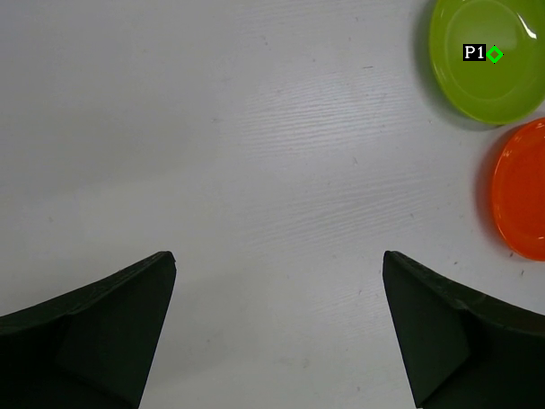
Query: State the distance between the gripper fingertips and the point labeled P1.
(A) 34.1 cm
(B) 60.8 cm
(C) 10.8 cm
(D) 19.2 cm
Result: A
